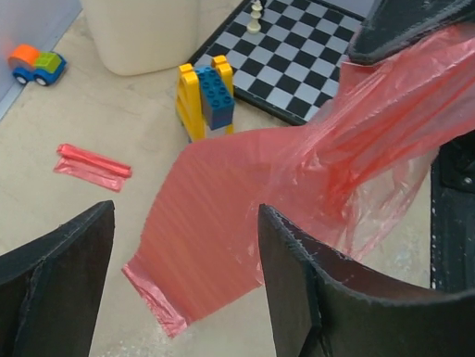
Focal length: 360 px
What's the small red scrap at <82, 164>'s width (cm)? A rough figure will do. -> about 4cm
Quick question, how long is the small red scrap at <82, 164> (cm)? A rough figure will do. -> about 11cm
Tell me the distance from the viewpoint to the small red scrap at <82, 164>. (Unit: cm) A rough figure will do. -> about 56cm
